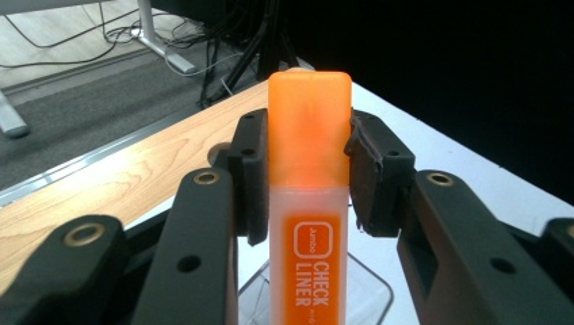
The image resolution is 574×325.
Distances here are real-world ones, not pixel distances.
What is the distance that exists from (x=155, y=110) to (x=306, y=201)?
1.34 meters

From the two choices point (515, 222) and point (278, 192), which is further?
point (515, 222)

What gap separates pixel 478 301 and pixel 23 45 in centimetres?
191.3

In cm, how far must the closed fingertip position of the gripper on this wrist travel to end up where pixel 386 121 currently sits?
34.4

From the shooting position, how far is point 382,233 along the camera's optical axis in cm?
8.3

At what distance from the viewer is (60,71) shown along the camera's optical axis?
51.07 inches

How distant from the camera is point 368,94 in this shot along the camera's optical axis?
18.04 inches

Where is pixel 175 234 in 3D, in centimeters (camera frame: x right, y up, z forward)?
(-2.2, -1.4, 5.7)

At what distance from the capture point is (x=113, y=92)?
129.0cm

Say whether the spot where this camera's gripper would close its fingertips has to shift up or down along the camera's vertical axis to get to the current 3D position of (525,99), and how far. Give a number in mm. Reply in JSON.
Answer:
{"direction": "up", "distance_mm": 161}

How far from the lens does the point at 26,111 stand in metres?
1.13

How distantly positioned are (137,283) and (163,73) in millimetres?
1573

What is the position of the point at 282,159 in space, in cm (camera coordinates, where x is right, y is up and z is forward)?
(-0.1, 0.1, 8.8)

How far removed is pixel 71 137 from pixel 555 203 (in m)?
1.35

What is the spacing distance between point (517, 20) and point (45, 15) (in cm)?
210.6

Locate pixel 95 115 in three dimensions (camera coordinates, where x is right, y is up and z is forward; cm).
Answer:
(-77.4, 19.0, 117.7)

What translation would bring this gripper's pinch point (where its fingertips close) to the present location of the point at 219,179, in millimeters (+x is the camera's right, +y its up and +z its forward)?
(-22, -9, -33)

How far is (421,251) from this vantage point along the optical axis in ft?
0.24

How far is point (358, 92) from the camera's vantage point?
0.46 m

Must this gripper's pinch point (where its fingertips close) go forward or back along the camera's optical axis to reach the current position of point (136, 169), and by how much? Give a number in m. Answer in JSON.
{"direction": "forward", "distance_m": 0.202}

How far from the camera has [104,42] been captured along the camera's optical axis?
59.62 inches

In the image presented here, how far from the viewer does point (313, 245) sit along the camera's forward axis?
8.9 cm

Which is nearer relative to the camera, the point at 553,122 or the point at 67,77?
the point at 553,122

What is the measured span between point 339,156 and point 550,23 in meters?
0.89

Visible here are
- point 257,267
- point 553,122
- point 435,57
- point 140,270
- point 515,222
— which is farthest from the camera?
point 435,57

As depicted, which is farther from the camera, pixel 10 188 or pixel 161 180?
pixel 10 188

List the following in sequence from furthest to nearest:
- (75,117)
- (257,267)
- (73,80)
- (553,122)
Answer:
1. (73,80)
2. (75,117)
3. (553,122)
4. (257,267)
